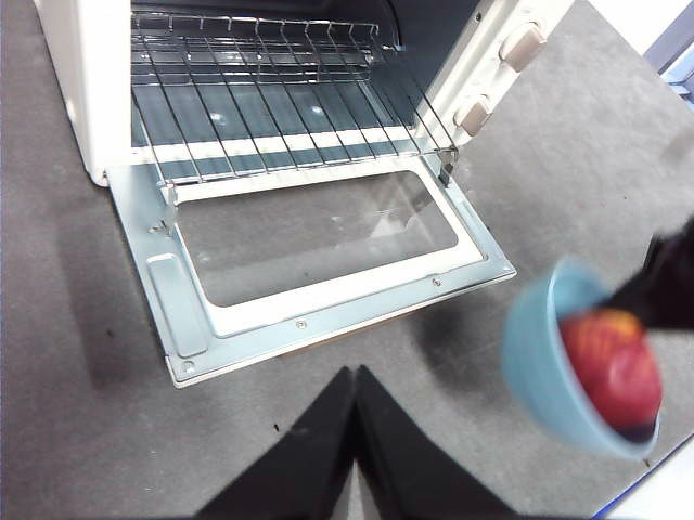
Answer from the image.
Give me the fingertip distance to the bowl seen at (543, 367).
Roughly 215 mm.
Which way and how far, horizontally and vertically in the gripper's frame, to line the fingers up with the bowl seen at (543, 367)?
Right: 114 mm and down: 96 mm.
